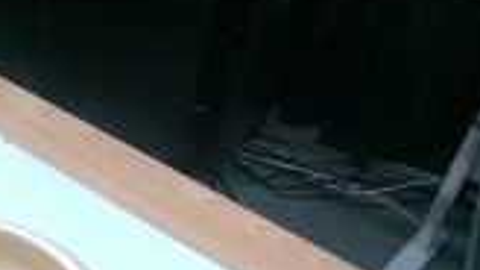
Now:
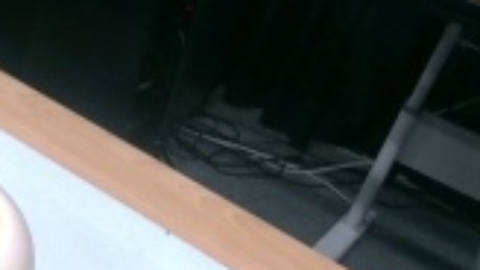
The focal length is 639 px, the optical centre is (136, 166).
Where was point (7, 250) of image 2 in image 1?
out of view
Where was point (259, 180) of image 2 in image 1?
[319, 201]
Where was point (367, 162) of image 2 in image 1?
[435, 181]
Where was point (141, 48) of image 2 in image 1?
[194, 71]
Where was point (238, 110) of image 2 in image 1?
[294, 129]
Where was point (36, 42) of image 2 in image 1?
[88, 70]
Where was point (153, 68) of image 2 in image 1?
[207, 91]
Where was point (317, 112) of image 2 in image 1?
[378, 129]
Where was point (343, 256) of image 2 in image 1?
out of view
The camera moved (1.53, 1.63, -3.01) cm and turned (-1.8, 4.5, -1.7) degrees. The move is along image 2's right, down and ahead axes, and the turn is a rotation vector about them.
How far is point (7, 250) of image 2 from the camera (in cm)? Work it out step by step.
In image 1: out of view, so can't triangulate
Depth ≈ 19.8 cm
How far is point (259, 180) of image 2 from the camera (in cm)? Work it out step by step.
In image 1: (319, 201)
Lens distortion: small
Without the rotation = (319, 201) rotated by (1.8, -4.5, 1.7) degrees = (265, 185)
Parallax in x = 265 − 259 = 6 px, too small to triangulate
Depth ≈ 198.4 cm
